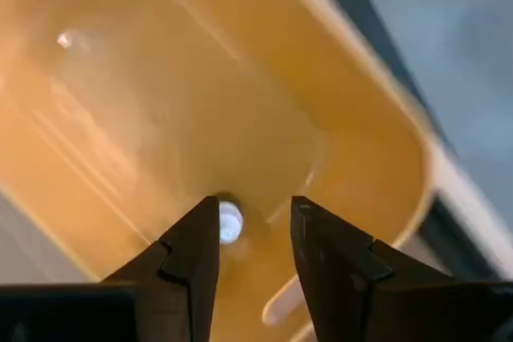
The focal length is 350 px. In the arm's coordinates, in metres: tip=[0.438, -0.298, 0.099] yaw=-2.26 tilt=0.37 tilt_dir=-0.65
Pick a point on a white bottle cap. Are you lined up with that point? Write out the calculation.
White bottle cap: at (228, 222)
Spot straight below the gripper: (246, 183)
Offset right in the picture ≈ -0.009 m
Offset up in the picture ≈ -0.020 m
Picture right, in the arm's axes = (cos(yaw), sin(yaw)) = (cos(-2.26), sin(-2.26)) = (-0.636, -0.772)
Picture up, in the arm's axes = (-sin(yaw), cos(yaw)) = (0.772, -0.636)
Move = offset right × picture right + offset up × picture up = -0.009 × (-0.636, -0.772) + (-0.020) × (0.772, -0.636) = (-0.010, 0.020) m
Goal = tip + move = (0.438, -0.298) + (-0.010, 0.020) = (0.428, -0.278) m
Distance to move = √((-0.010)² + 0.020²) = 0.022 m
Lined up (within 0.02 m)? 0.022 ≥ 0.02, so no
